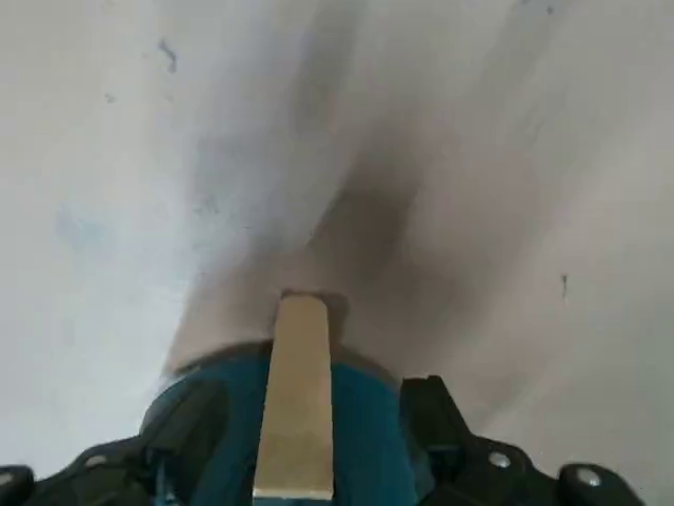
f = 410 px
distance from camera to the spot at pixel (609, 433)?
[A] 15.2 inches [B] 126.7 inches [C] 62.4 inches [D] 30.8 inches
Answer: A
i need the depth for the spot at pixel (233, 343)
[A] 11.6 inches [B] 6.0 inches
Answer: A
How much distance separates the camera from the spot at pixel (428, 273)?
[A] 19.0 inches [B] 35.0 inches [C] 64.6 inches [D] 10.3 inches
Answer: D
